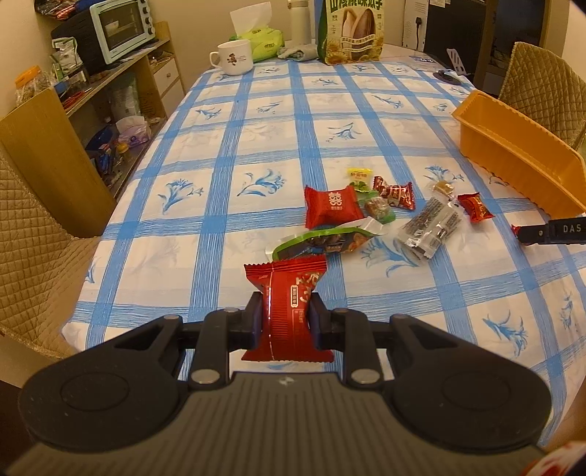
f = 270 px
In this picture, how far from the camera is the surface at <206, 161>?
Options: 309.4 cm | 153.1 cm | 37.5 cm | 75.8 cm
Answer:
37.5 cm
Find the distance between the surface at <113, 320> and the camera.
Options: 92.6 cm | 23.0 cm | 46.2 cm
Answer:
23.0 cm
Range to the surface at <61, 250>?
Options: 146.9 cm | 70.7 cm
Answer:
70.7 cm
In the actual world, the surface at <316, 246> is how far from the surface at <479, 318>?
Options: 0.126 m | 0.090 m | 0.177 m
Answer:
0.177 m
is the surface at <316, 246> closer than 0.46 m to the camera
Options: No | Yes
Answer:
Yes
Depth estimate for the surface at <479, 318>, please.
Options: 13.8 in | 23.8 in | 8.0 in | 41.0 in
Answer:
8.0 in
